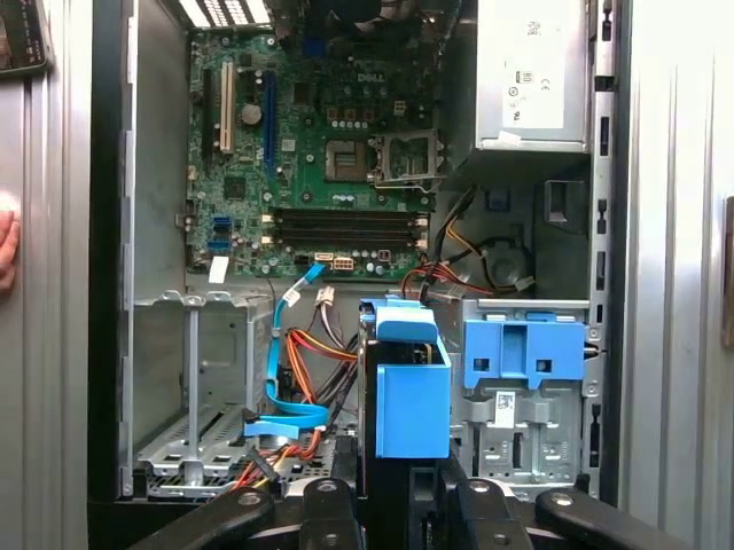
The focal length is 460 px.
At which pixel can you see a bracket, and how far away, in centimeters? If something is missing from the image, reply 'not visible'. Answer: (407, 395), 11.7 centimetres
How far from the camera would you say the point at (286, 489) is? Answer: Approx. 30.8 centimetres
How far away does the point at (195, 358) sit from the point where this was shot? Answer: Approx. 31.7 centimetres
